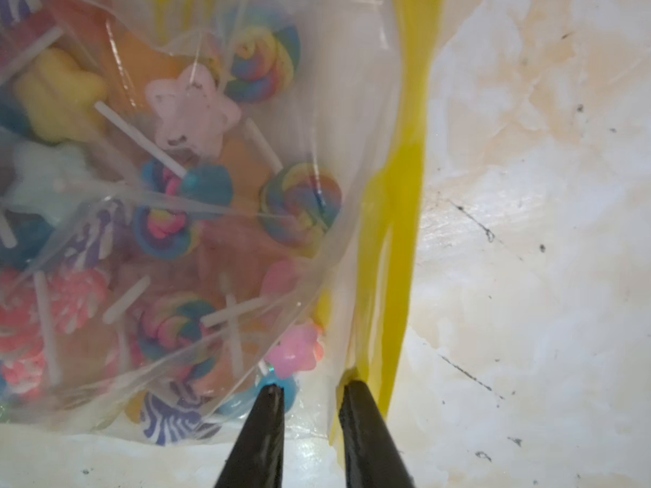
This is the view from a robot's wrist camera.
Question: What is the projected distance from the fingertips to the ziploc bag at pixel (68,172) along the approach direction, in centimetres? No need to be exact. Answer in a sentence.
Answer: Measured along the approach axis, the fingertips are short of the ziploc bag at pixel (68,172) by 3 cm.

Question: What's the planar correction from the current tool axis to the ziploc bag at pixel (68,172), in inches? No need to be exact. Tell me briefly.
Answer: Shift 3 in left and 2 in up.

